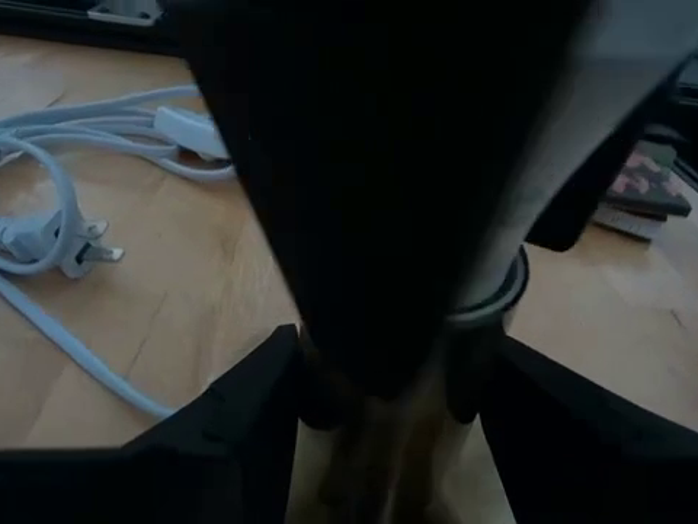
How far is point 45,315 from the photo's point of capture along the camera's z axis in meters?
0.154

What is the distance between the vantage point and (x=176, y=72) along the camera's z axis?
34.8cm

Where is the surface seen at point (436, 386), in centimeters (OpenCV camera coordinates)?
(1.5, 2.1, 7.8)

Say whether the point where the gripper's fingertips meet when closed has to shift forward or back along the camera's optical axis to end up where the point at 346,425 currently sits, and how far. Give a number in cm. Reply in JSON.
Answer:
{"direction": "back", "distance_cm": 2.2}

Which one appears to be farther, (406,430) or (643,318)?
(643,318)

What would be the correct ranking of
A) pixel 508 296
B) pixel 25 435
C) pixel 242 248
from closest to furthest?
1. pixel 508 296
2. pixel 25 435
3. pixel 242 248

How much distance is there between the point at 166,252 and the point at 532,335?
0.150m

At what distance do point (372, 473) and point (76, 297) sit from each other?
12.6 centimetres

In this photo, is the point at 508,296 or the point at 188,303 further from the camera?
the point at 188,303

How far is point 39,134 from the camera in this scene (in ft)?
0.753

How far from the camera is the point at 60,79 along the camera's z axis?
12.08 inches

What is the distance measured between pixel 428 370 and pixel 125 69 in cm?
35.2

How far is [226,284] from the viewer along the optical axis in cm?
18.1

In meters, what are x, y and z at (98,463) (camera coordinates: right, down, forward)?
(-0.019, 0.015, 0.035)

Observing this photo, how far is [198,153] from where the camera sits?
0.794 feet

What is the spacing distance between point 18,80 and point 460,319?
345mm

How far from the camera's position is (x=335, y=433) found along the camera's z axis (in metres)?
0.090

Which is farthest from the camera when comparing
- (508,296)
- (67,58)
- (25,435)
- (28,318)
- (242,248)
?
(67,58)

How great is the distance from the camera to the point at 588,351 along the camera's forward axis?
0.181m

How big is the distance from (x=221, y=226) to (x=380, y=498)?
0.142 meters

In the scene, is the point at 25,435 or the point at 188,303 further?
the point at 188,303

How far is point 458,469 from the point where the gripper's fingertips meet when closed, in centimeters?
5.0

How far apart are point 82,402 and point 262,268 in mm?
80

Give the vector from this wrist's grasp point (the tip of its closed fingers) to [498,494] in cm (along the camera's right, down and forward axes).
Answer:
(3.2, 4.4, 2.0)

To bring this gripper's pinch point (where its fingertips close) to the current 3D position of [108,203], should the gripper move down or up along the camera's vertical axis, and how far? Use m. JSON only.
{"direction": "up", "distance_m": 0.047}

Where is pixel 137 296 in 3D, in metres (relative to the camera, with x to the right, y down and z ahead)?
(-0.077, 0.012, 0.169)

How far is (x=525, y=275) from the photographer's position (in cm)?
7.7
